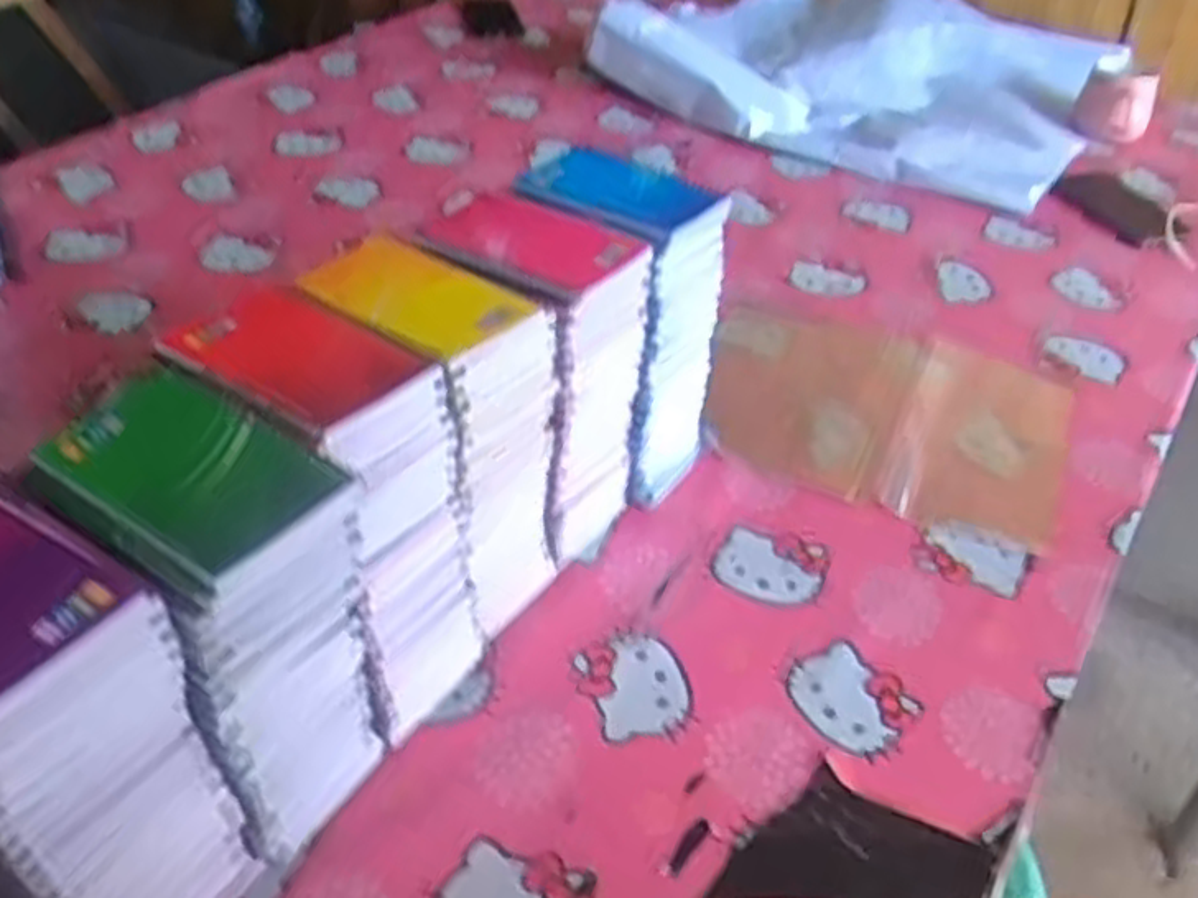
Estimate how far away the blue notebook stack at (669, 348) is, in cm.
82.1
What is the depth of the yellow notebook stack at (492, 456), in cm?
70.5
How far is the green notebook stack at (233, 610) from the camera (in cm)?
56.6
